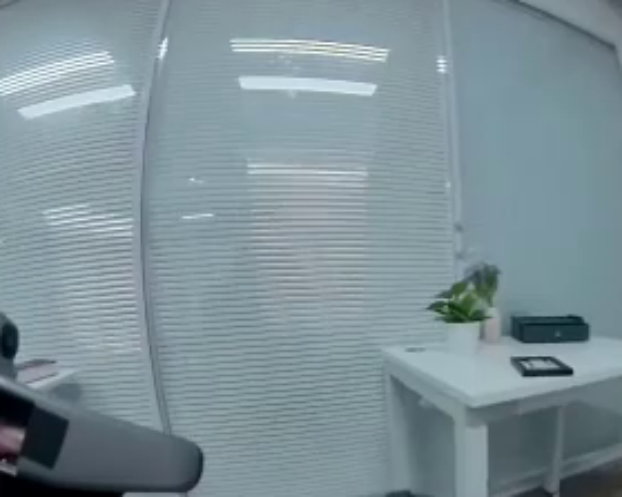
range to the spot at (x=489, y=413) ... 491 mm.
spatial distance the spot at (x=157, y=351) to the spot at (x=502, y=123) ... 1507 mm.
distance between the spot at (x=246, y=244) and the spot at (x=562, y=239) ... 1235 mm.
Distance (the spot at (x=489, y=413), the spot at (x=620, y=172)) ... 1551 mm.
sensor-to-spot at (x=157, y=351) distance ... 1082 mm.
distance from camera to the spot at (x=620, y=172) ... 1220 mm.
